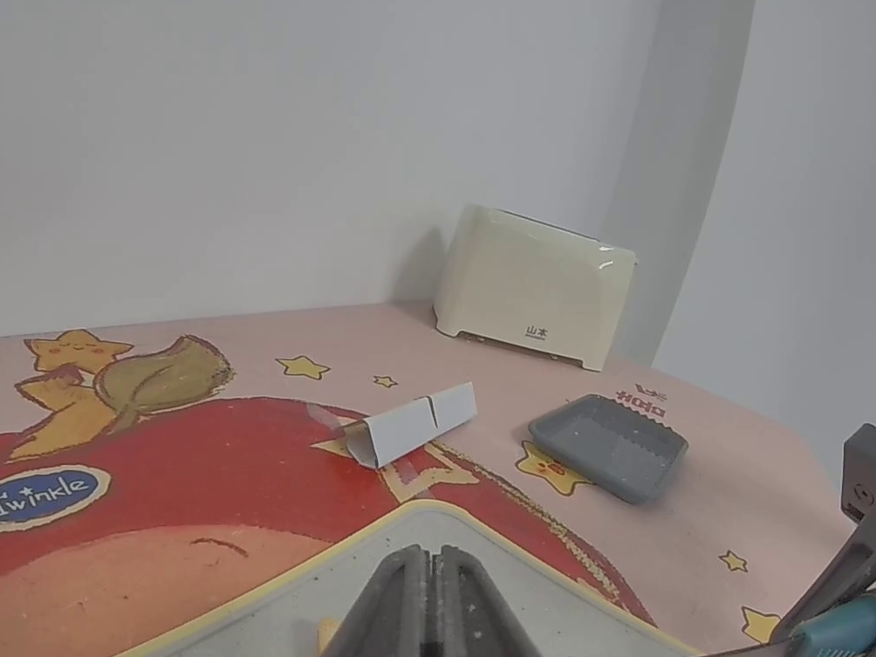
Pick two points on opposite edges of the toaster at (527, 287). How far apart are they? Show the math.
Real span: about 23.8 cm
Edge pixels: (445, 263), (620, 315)
Span in pixels = sqrt((620 - 445)^2 + (315 - 263)^2) = 183 px
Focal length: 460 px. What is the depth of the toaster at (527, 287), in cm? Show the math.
Distance from the camera = focal length * real span / span in pixels = 460 * 23.8 / 183 = 59.8 cm
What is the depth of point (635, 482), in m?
0.30
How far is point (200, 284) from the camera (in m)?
0.38
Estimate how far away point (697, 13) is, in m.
1.18
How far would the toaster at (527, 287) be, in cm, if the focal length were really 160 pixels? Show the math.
Distance from the camera = focal length * real span / span in pixels = 160 * 23.8 / 183 = 20.8 cm
